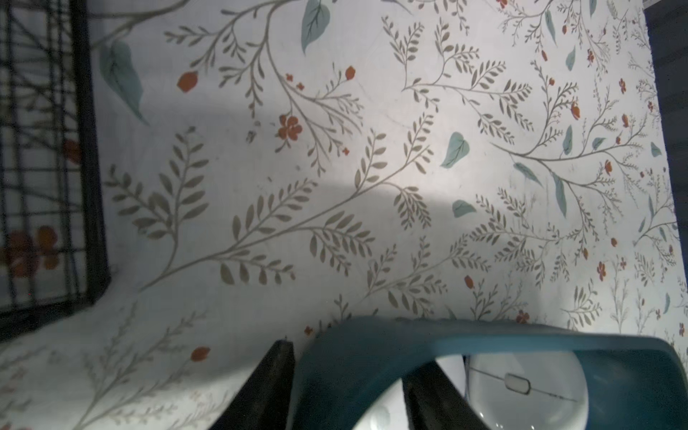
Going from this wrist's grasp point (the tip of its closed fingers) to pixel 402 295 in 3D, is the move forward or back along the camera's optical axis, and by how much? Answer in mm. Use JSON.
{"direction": "forward", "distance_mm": 49}

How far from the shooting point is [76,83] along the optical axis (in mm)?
92

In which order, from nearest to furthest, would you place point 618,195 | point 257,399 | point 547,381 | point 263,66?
1. point 257,399
2. point 263,66
3. point 547,381
4. point 618,195

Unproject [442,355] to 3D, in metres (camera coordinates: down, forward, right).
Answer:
(0.041, 0.076, 0.032)

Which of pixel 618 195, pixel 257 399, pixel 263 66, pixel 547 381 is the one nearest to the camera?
pixel 257 399

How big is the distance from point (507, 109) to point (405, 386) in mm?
207

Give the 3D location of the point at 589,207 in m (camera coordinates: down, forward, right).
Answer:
(-0.007, 0.233, 0.240)

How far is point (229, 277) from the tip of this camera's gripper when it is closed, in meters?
0.058

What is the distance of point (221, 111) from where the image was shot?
113mm

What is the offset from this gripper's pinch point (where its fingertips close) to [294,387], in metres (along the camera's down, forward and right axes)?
(0.016, 0.004, -0.020)

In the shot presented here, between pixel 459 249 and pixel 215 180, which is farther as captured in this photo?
pixel 459 249

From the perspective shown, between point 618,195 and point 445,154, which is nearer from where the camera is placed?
point 445,154

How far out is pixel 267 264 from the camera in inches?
4.59

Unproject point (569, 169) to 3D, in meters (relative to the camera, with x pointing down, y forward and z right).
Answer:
(-0.039, 0.224, 0.212)

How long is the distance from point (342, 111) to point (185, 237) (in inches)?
3.91

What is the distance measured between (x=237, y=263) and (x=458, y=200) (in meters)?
0.144

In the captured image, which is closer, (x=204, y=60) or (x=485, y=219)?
(x=204, y=60)

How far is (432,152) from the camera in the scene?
0.528ft

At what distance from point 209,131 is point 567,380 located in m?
0.246

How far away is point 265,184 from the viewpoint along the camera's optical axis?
0.389 ft

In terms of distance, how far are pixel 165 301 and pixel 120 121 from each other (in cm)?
7.2

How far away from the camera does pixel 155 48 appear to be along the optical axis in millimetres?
105

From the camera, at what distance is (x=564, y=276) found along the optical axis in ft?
0.683

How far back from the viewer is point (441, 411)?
61 mm

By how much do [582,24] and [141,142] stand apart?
15.83 inches

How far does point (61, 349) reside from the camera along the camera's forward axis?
3.43 inches

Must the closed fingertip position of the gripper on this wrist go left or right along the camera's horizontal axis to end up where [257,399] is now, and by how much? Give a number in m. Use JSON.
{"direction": "left", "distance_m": 0.023}
